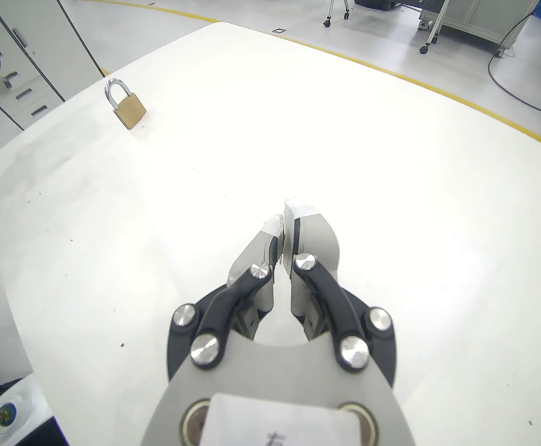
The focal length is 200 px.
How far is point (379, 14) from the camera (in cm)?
227.1
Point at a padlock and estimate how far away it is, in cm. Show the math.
Location: (126, 108)
Endpoints: (113, 110), (135, 93)
Apparent size = sqrt((135 - 113)**2 + (110 - 93)**2) = 28 px
Physical size ~ 4.1 cm
Depth = focal length * physical size / apparent size = 200 * 4.1 / 28 = 29.3 cm
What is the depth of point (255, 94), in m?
0.325
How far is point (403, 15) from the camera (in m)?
2.254
